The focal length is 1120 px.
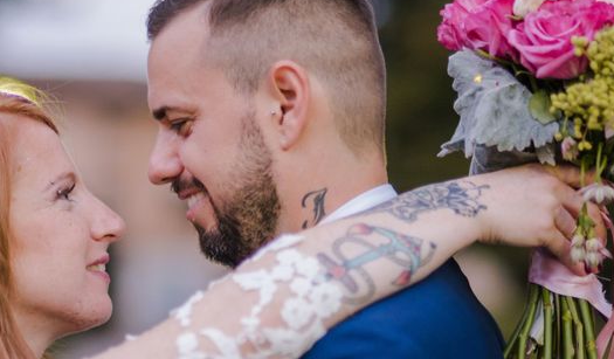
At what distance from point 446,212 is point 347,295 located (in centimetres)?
39

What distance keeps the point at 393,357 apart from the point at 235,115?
0.90m

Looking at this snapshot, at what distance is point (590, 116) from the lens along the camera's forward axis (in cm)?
280

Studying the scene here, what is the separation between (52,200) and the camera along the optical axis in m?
3.24

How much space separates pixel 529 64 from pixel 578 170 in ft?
1.05

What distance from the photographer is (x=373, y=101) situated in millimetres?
3252

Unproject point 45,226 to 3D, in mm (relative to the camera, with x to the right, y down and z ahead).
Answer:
(-762, 136, 3201)

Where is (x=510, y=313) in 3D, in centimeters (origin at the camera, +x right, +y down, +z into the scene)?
(243, 161, 1361)

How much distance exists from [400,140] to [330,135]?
2000 centimetres

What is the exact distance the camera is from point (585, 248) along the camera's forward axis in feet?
9.52

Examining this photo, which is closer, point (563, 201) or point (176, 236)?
point (563, 201)

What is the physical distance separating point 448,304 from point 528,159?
0.45 meters

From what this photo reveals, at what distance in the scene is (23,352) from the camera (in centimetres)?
311

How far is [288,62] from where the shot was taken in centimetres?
311

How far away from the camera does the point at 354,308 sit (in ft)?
8.53

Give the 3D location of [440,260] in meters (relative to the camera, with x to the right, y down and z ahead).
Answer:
(0.32, 0.20, 2.77)

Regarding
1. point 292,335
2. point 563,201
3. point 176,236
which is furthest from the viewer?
point 176,236

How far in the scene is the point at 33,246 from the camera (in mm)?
3182

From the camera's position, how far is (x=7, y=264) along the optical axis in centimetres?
312

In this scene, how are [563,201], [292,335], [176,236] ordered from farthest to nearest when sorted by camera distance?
[176,236] → [563,201] → [292,335]

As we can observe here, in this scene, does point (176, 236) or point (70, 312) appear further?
point (176, 236)

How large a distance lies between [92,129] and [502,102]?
4255 cm

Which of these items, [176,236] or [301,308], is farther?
[176,236]
